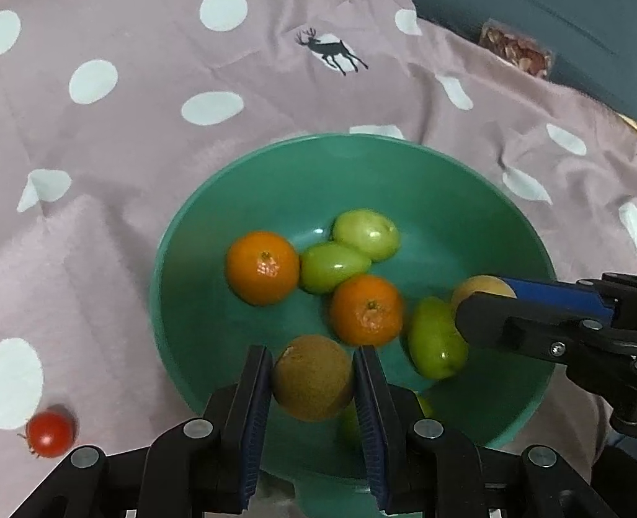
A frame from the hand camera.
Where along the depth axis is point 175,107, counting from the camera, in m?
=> Somewhere near 0.377 metres.
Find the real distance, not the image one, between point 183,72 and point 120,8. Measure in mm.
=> Straight line: 153 millimetres.
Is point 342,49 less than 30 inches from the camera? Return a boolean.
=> true
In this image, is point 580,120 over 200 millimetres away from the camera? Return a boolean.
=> true
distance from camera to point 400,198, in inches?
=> Point 400,198 sits about 10.1 inches away.
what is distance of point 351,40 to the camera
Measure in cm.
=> The depth is 47.3 centimetres.
